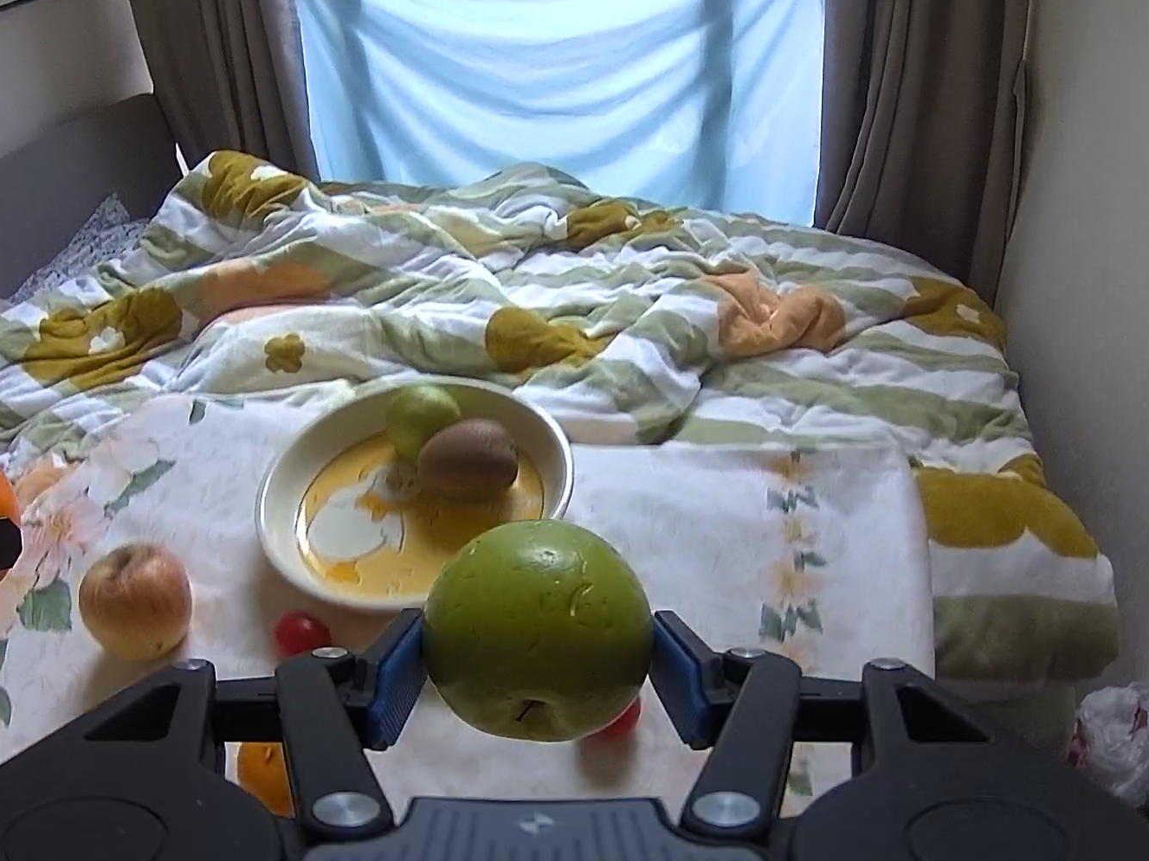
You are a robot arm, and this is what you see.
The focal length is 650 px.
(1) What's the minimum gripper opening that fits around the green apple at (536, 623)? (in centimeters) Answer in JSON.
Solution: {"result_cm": 4.4}
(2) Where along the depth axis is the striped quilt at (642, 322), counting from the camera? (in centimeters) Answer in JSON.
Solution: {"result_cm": 78.8}
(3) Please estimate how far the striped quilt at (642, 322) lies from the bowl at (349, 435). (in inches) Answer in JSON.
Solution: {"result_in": 18.4}
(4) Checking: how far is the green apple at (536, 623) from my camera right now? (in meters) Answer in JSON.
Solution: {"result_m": 0.114}
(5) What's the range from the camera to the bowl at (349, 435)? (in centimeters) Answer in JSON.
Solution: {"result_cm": 44.0}
